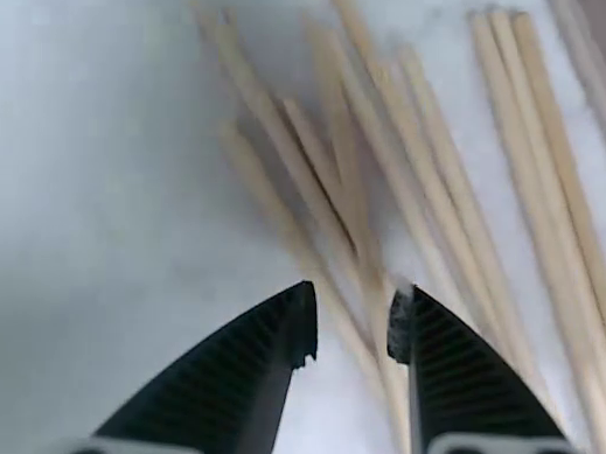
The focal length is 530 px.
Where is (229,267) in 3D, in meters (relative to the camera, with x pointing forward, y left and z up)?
(0.150, 0.021, -0.011)

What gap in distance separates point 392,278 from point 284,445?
0.056 metres

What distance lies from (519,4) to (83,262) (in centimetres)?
14.2

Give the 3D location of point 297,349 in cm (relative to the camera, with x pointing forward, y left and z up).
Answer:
(12.2, 0.1, -2.8)

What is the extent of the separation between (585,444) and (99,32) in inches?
7.11

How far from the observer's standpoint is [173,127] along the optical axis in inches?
5.86

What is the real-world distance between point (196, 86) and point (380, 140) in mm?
53

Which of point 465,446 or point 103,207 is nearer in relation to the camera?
point 465,446

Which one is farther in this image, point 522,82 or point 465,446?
point 522,82

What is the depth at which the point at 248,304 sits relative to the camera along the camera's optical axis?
0.493ft

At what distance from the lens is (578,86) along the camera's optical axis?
0.146 m

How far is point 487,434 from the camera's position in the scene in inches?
3.15

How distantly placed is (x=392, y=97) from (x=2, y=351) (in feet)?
0.422

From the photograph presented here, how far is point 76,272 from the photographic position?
15.1 cm

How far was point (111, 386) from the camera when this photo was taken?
0.497 ft

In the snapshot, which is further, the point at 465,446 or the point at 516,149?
the point at 516,149

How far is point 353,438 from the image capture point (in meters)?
0.151

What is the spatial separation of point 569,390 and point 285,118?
0.113 metres

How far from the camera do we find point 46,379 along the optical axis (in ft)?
0.498

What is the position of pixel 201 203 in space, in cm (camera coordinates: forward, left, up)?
(14.9, 2.8, 0.7)

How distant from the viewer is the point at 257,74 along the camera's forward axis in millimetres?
148
